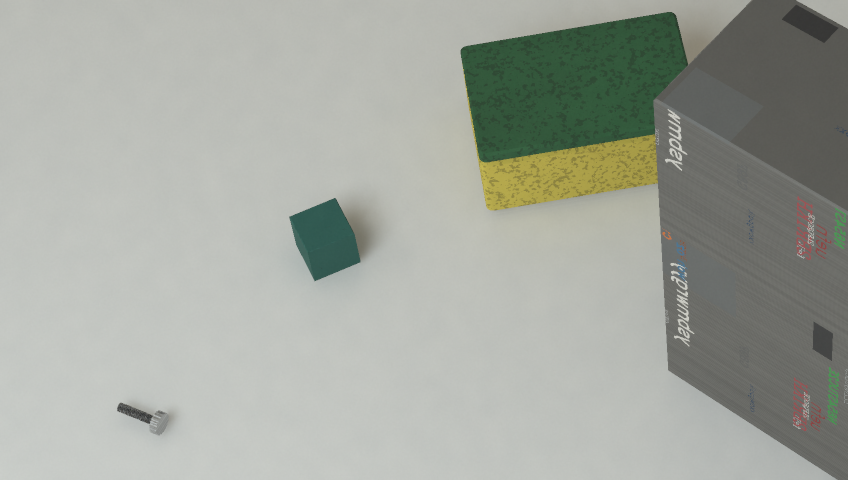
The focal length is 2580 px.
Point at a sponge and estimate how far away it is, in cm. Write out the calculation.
Location: (570, 108)
Opposite edges: (568, 29), (596, 193)
Apparent size = √((596 - 568)² + (193 - 29)²) = 166 px
Real size ≈ 7.0 cm
Distance from the camera = focal length × real size / apparent size = 2580 × 7.0 / 166 = 108.8 cm
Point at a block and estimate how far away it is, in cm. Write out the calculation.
Location: (325, 239)
Opposite edges: (312, 207), (338, 270)
Apparent size = √((338 - 312)² + (270 - 207)²) = 68 px
Real size ≈ 2.9 cm
Distance from the camera = focal length × real size / apparent size = 2580 × 2.9 / 68 = 110.0 cm
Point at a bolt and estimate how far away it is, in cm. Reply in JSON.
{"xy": [153, 420], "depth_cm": 103.4}
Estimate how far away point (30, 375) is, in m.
1.064
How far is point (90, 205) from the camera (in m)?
1.112
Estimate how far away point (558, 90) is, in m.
1.069
